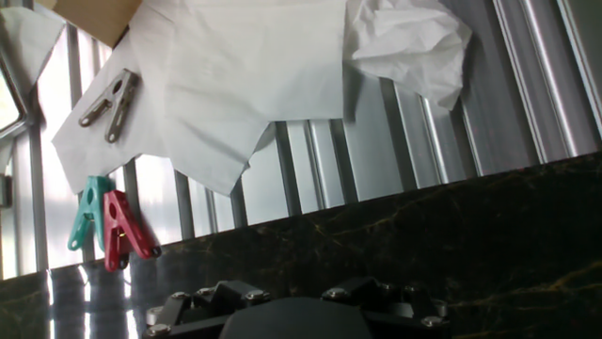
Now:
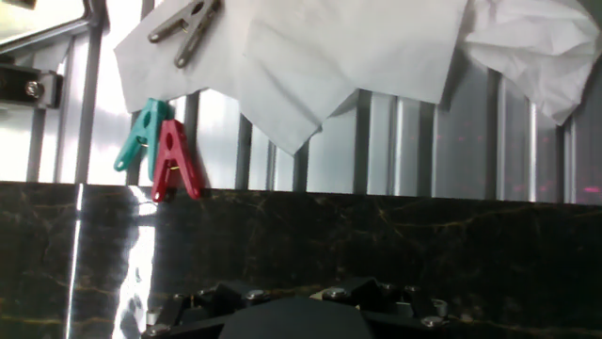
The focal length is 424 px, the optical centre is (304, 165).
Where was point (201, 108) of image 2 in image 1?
[138, 174]
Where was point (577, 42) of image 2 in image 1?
[441, 36]
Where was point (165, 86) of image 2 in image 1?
[102, 162]
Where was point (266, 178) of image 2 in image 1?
[210, 224]
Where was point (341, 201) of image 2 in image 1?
[280, 226]
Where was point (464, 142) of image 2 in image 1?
[374, 146]
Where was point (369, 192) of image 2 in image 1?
[303, 212]
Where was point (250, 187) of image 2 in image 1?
[197, 236]
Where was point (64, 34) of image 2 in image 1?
[6, 137]
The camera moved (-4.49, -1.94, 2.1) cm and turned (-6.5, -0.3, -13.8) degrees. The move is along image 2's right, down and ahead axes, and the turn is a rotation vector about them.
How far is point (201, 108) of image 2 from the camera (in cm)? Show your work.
Match in image 1: (138, 174)
Lens distortion: small
Without the rotation = (138, 174) rotated by (6.5, 0.3, 13.8) degrees = (147, 86)
Shift in x = 147 - 201 = -54 px
Pixels from centre = 147 - 304 = -157 px
Depth = (focal length * move right - pixels from centre * move ahead) / shift = (424 * (-4.49) - (-157) * 2.1) / (-54) = (-1903.76 - (-329.7)) / (-54) = -1574.06 / (-54) = 29.1 cm
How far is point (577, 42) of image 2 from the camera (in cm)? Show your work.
Match in image 1: (441, 36)
Lens distortion: small
Without the rotation = (441, 36) rotated by (6.5, 0.3, 13.8) degrees = (482, 20)
Shift in x = 482 - 577 = -95 px
Pixels from centre = 482 - 304 = 178 px
Depth = (focal length * move right - pixels from centre * move ahead) / shift = (424 * (-4.49) - 178 * 2.1) / (-95) = (-1903.76 - 373.8) / (-95) = -2277.56 / (-95) = 24.0 cm
